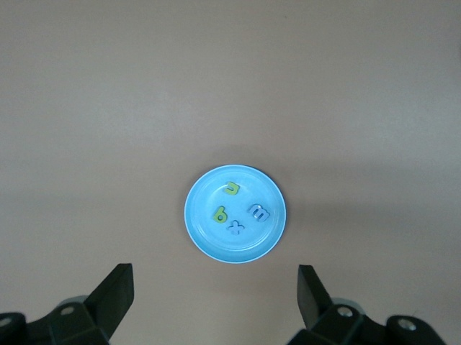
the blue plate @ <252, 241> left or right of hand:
right
